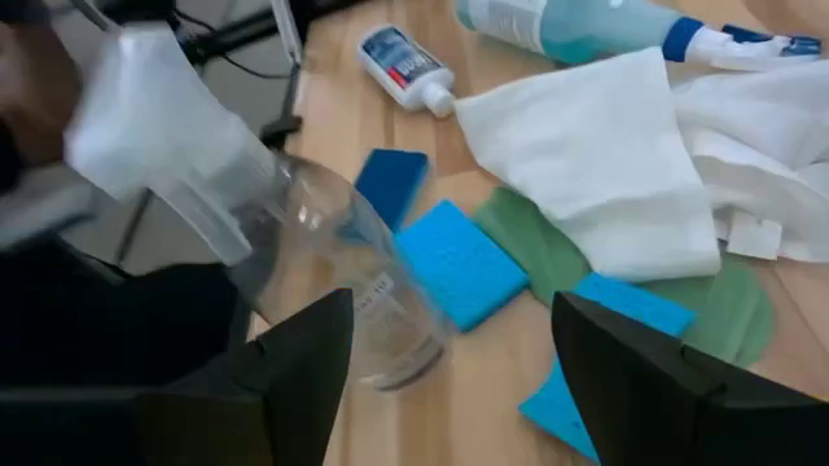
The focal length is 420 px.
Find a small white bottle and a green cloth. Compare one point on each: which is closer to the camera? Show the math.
Small white bottle: at (416, 78), depth ≈ 44.8 cm
Green cloth: at (729, 332), depth ≈ 25.5 cm
Compare the depths: 25.5 < 44.8
Closer to the camera: green cloth
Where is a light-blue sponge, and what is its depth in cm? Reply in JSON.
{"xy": [468, 273], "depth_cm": 31.7}
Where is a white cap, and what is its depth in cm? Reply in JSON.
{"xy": [438, 99], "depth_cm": 43.0}
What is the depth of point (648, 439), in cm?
6.9
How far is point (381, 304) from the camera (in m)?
0.213
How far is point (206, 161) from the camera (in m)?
0.133
